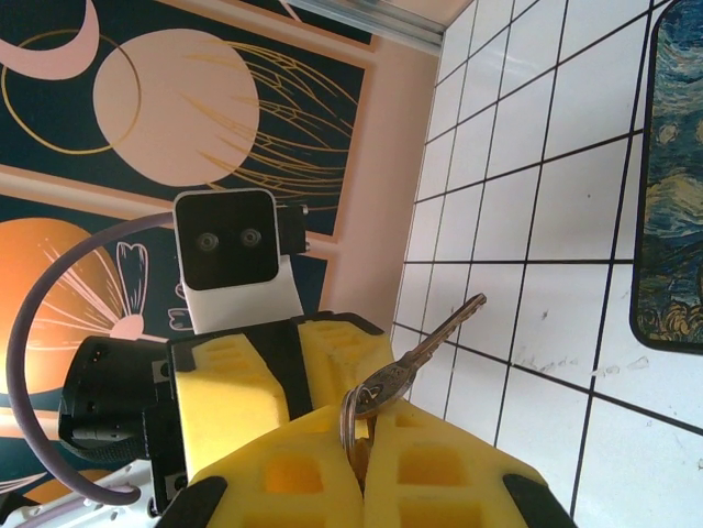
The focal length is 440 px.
depth to the surface at (230, 431) = 11 cm
sensor-to-surface at (459, 402) distance = 49 cm
the surface at (412, 442) range from camera = 7 cm
the surface at (688, 211) distance to camera = 19 cm
